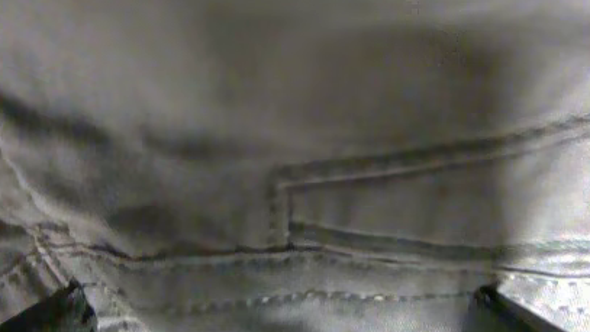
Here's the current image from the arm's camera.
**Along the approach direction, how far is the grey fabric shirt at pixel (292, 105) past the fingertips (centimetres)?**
For the fingertips to be even with the grey fabric shirt at pixel (292, 105), the arm must advance 1 cm.

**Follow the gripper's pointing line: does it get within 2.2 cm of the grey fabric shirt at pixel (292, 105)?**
No.

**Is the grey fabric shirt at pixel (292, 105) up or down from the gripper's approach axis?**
To aim directly at the grey fabric shirt at pixel (292, 105), the end effector must shift, in its own frame, up.

